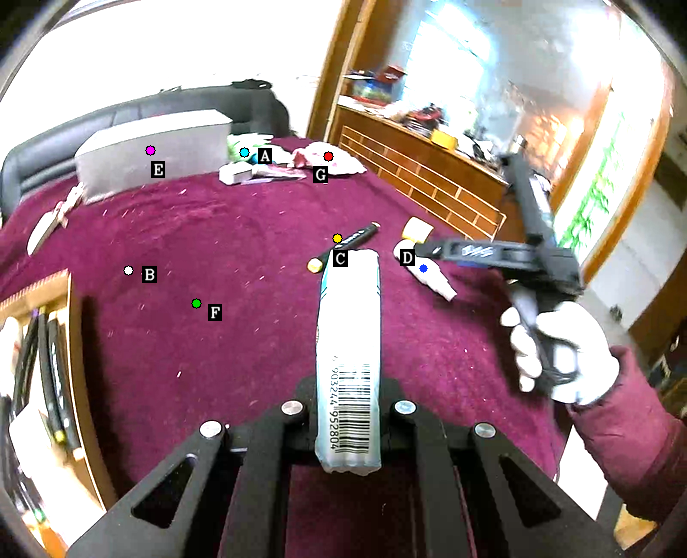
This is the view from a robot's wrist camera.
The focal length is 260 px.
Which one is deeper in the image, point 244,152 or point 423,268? point 244,152
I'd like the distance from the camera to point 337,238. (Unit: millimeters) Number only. 344
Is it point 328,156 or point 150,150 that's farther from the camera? point 328,156
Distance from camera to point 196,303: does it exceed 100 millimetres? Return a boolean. True
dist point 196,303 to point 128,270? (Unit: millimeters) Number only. 102
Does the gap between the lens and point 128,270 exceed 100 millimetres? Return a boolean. True
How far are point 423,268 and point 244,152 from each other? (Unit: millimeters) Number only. 426
